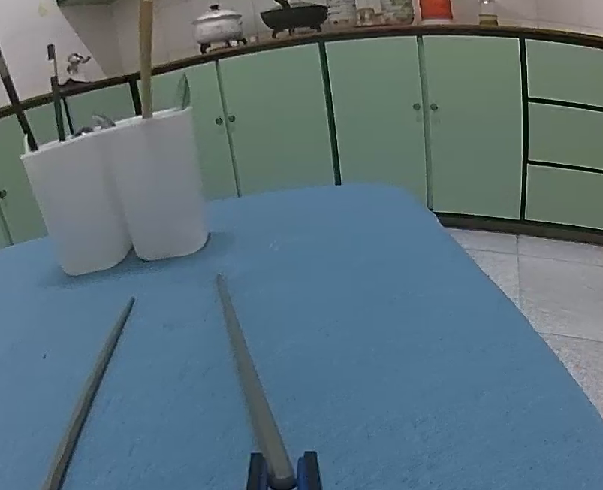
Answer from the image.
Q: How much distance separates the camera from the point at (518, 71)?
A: about 145.2 centimeters
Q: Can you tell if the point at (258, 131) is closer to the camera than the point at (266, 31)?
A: yes
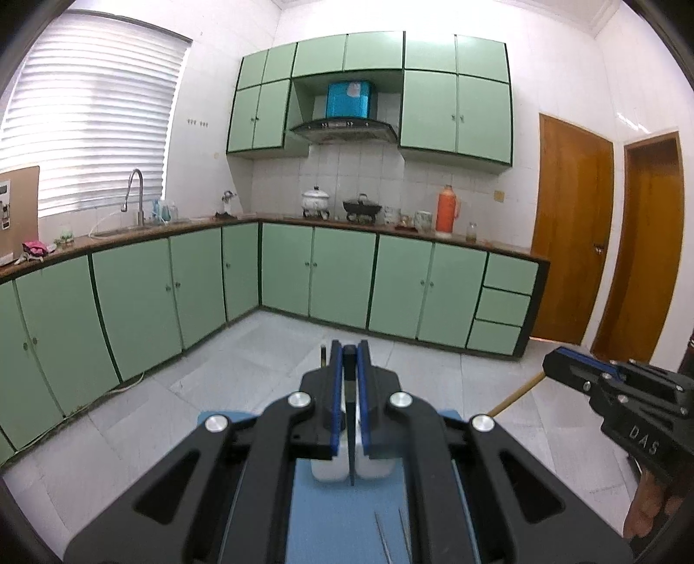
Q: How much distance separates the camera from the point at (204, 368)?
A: about 136.9 centimeters
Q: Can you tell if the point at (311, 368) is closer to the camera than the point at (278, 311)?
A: yes
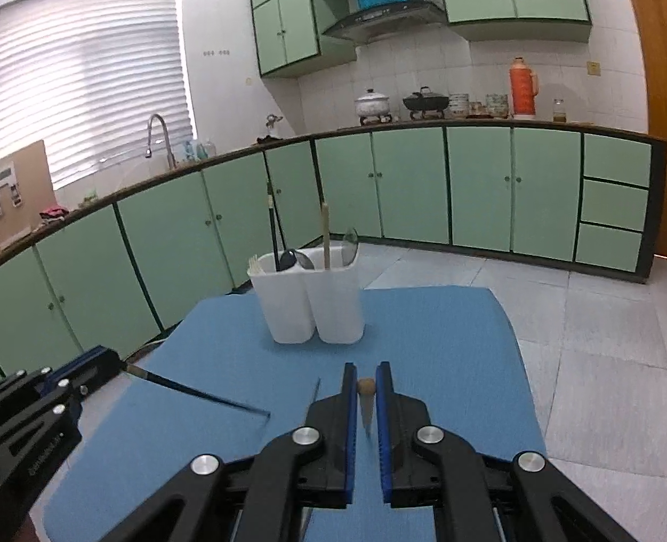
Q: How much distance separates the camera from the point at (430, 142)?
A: about 168.8 centimeters
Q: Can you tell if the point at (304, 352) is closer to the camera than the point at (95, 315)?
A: yes
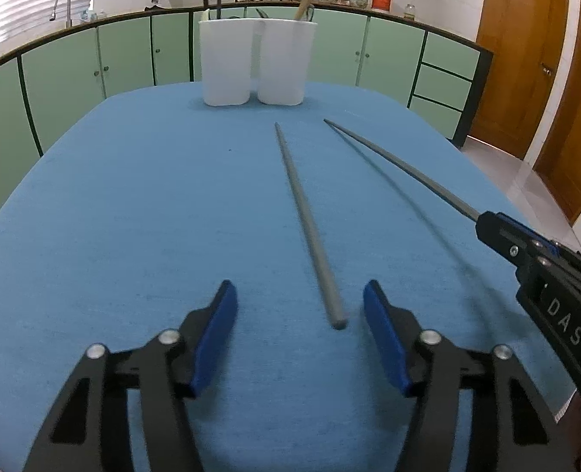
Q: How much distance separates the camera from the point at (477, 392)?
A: about 5.9 centimeters
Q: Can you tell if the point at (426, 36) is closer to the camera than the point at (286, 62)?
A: no
